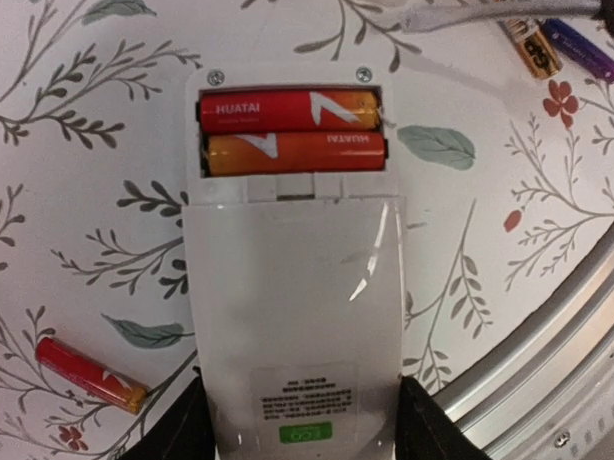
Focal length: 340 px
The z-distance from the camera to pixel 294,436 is eight centimetres.
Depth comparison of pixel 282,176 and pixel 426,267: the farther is pixel 426,267.
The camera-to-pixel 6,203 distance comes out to nine centimetres.
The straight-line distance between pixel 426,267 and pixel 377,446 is six centimetres.
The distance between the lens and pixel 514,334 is eleven centimetres.
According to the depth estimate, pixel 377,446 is nine centimetres from the camera.
